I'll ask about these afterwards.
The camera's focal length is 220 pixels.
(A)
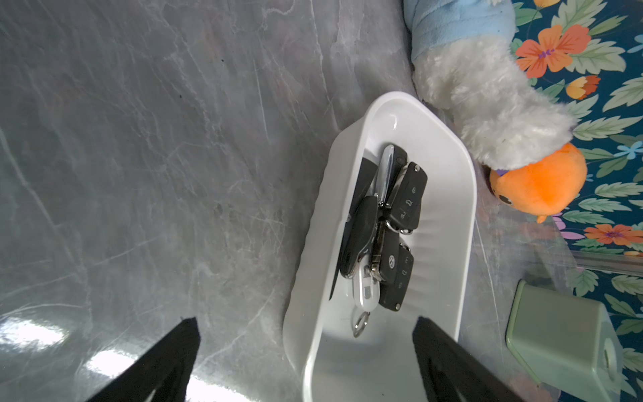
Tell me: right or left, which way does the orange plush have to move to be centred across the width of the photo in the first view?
left
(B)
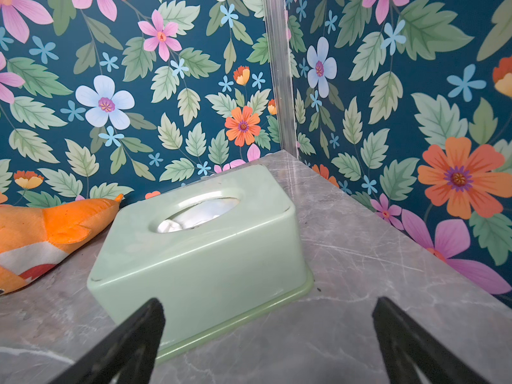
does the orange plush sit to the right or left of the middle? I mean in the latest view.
left
